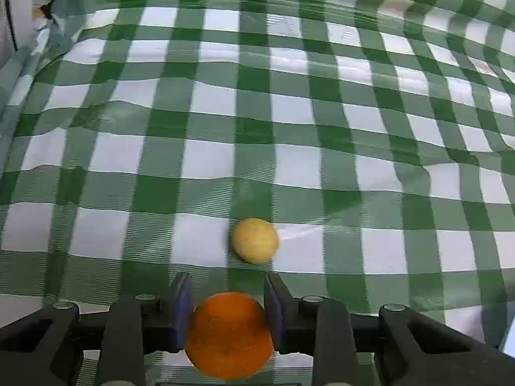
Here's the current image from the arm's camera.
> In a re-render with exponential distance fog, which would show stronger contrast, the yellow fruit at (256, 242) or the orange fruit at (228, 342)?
the orange fruit
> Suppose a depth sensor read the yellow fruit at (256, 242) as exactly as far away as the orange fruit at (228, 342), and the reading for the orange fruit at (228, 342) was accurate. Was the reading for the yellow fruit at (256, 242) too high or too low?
too low
